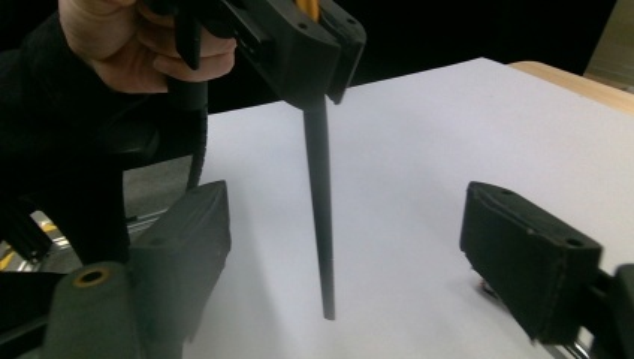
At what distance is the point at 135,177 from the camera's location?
1733 millimetres

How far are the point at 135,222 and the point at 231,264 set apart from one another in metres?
1.378

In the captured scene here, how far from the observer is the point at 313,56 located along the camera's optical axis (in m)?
0.087

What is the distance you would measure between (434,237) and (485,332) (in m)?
0.081

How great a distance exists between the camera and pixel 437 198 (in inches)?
11.87

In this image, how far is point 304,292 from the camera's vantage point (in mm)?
241

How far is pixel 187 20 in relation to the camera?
12.1cm

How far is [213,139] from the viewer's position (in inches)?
17.68

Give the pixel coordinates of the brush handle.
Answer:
(322,217)

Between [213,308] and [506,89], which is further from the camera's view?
[506,89]

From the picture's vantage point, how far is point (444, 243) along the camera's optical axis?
260mm

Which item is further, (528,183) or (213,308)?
(528,183)

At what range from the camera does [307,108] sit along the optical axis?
0.099 m

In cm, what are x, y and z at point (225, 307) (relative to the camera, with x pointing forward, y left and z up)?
(23.8, 6.7, -9.4)

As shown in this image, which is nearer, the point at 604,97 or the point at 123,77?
the point at 123,77

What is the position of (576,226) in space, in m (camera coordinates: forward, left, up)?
(0.256, -0.208, -0.037)

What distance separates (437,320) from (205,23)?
212 mm

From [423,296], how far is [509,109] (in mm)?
307
